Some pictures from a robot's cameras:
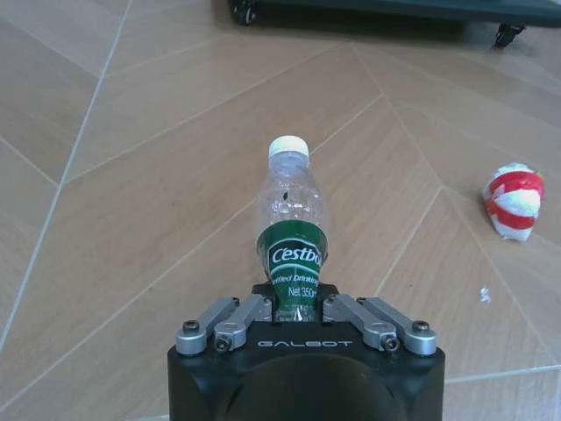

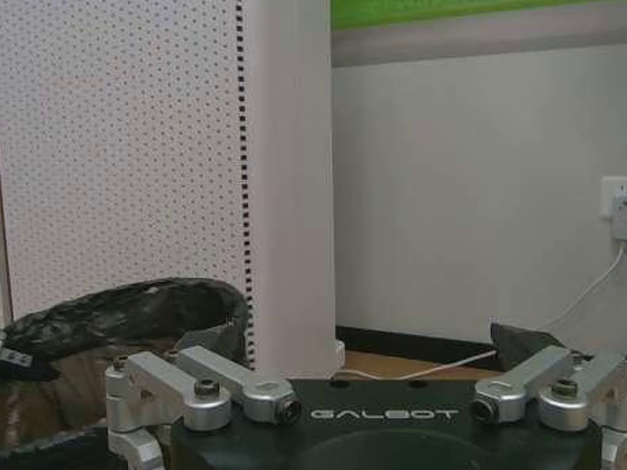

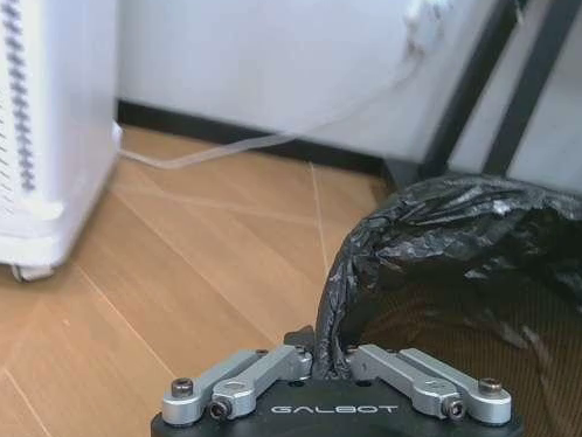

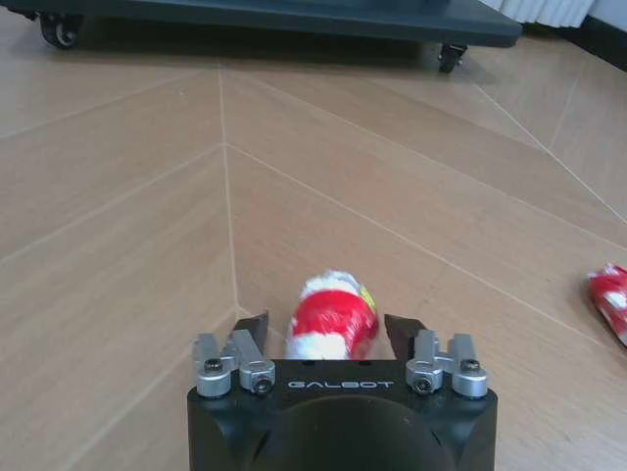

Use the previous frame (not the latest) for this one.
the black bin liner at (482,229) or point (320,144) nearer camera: black bin liner at (482,229)
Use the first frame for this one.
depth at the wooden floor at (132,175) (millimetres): 333
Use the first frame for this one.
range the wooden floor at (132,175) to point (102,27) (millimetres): 344
